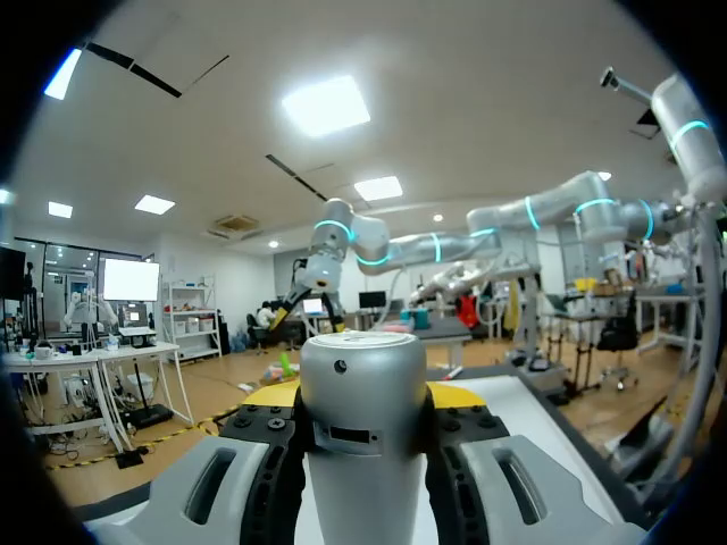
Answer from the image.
Is the probe seen at column 364, row 421 nearer than 0.039 metres to the camera or not? Return a boolean. Answer: False
closer one? the spot at column 417, row 187 / the spot at column 289, row 245 Answer: The spot at column 417, row 187
Range to the spot at column 343, row 362 (m)? Answer: 0.08 metres
Estimate how far from the lens the spot at column 333, row 399 is. Give it in m. Answer: 0.08 metres
Give the depth of the spot at column 565, row 273 relative to the camera. Give it in m. Answer: 3.95 metres
Depth estimate for the spot at column 408, row 127, please. Give it in m. Answer: 2.04 metres
Compute the norm of the vector from the spot at column 417, row 187 to the probe seen at column 364, row 421. Give it in m. Answer: 3.72 metres
Is the spot at column 417, row 112 at less than 1 metre from the camera? Return a boolean. Answer: False
